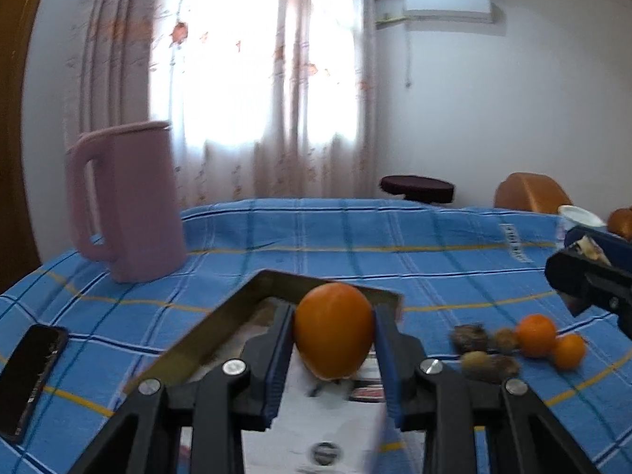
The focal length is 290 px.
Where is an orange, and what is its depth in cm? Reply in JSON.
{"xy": [333, 332], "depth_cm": 10.1}
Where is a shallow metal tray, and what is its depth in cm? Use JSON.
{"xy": [228, 313], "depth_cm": 24.1}
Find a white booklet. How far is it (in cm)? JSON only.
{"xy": [322, 440], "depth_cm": 15.5}
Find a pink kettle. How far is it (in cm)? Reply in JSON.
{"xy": [124, 200], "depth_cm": 29.7}
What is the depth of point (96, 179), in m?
0.275
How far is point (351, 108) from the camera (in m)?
2.112
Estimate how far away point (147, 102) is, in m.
0.754
